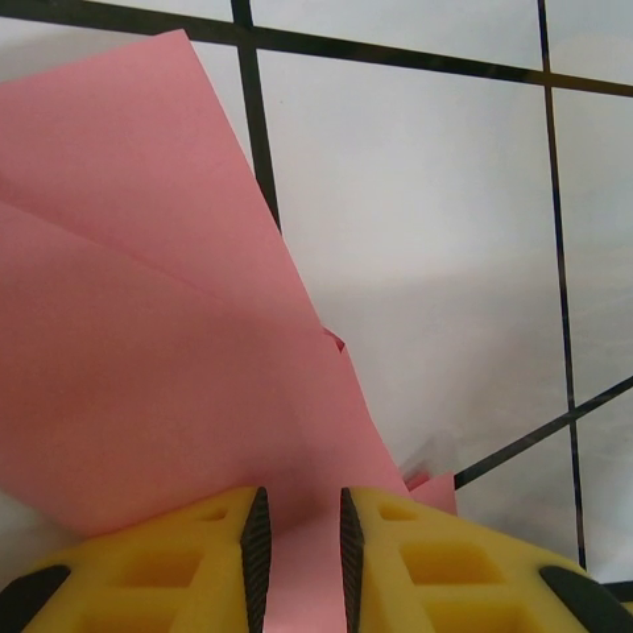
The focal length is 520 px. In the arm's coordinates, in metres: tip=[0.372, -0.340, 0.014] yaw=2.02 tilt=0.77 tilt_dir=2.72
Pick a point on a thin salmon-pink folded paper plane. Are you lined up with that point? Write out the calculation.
Thin salmon-pink folded paper plane: pixel (114, 330)
Where the gripper would land if it went straight down: (288, 502)
Offset right in the image: about -0.032 m
Offset up in the image: about 0.032 m
Image right, in the arm's axes = (cos(yaw), sin(yaw)) = (cos(2.02), sin(2.02)) = (-0.434, 0.901)
Image up, in the arm's axes = (-sin(yaw), cos(yaw)) = (-0.901, -0.434)
Move = offset right * image right + offset up * image up = -0.032 * (-0.434, 0.901) + 0.032 * (-0.901, -0.434) = (-0.015, -0.043) m
New position = tip + move = (0.372, -0.340) + (-0.015, -0.043) = (0.357, -0.383) m
Length of the move = sqrt((-0.015)^2 + (-0.043)^2) = 0.046 m
Lined up (within 0.02 m)? 0.046 >= 0.02, so no
